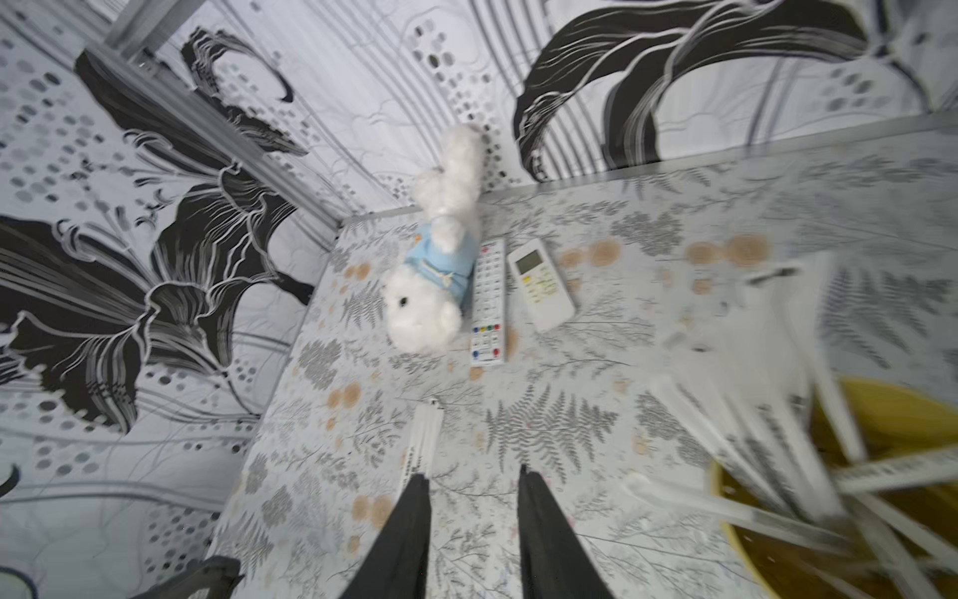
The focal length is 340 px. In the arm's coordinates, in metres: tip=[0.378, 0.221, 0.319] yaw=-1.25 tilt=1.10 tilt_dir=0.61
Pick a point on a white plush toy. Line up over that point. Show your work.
White plush toy: pixel (424, 290)
Where the gripper would land: (629, 516)
Offset right in the image ≈ -0.188 m
Offset up in the image ≈ 0.237 m
Image right, in the arm's axes = (cos(yaw), sin(yaw)) = (cos(-1.25), sin(-1.25)) = (0.315, -0.949)
Image up, in the arm's axes = (-sin(yaw), cos(yaw)) = (0.949, 0.315)
Move = offset right × image right + offset up × image up = -0.188 × (0.315, -0.949) + 0.237 × (0.949, 0.315) = (0.166, 0.253) m
New position = tip + move = (0.378, 0.221) + (0.166, 0.253) = (0.544, 0.474) m
Length of the move = √(0.166² + 0.253²) = 0.303 m
Already lined up (within 0.02 m)? 0.303 ≥ 0.02, so no
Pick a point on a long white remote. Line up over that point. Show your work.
Long white remote: pixel (487, 344)
Where the gripper would land: (629, 516)
Offset right in the image ≈ -0.134 m
Offset up in the image ≈ 0.184 m
Image right, in the arm's axes = (cos(yaw), sin(yaw)) = (cos(-1.25), sin(-1.25)) = (0.315, -0.949)
Image up, in the arm's axes = (-sin(yaw), cos(yaw)) = (0.949, 0.315)
Move = offset right × image right + offset up × image up = -0.134 × (0.315, -0.949) + 0.184 × (0.949, 0.315) = (0.132, 0.185) m
New position = tip + move = (0.378, 0.221) + (0.132, 0.185) = (0.510, 0.406) m
Length of the move = √(0.132² + 0.185²) = 0.227 m
Already lined up (within 0.02 m)? 0.227 ≥ 0.02, so no
